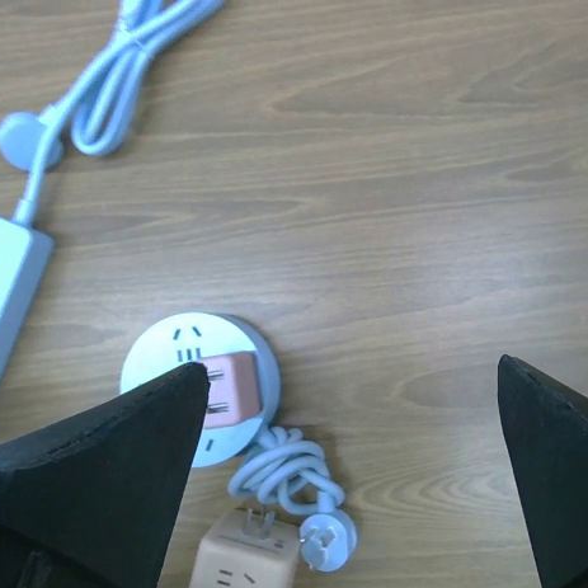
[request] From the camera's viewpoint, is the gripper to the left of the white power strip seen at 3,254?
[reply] No
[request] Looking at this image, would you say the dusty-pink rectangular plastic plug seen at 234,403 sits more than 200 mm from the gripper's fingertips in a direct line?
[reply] No
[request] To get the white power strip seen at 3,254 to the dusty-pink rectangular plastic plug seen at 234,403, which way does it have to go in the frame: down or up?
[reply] Down
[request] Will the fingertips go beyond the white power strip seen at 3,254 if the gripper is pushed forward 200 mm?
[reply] Yes
